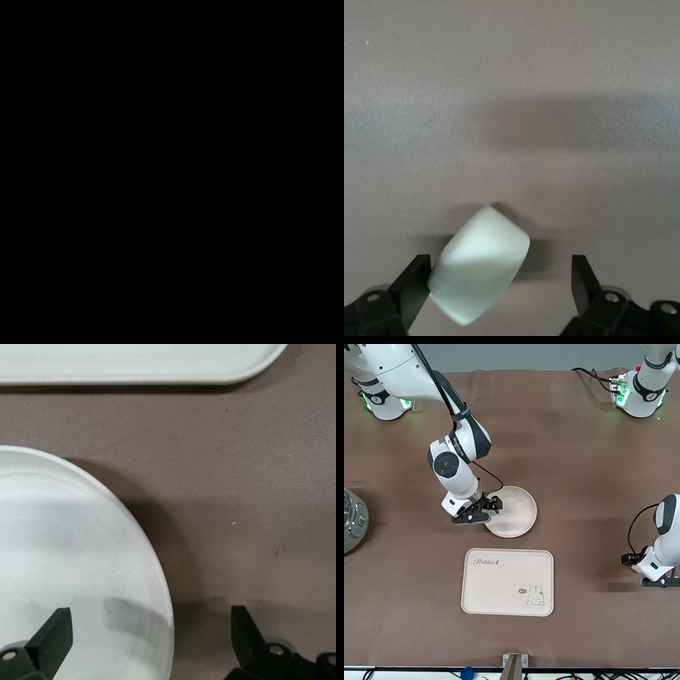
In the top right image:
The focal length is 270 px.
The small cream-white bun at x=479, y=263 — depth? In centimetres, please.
13.7 cm.
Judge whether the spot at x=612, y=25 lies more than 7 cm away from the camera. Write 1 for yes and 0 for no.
1
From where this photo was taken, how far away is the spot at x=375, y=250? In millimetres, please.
168 mm.
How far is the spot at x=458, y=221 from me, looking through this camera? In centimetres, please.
16.5 cm.
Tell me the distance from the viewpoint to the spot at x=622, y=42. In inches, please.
5.9 in.
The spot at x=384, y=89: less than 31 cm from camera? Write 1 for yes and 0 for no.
1
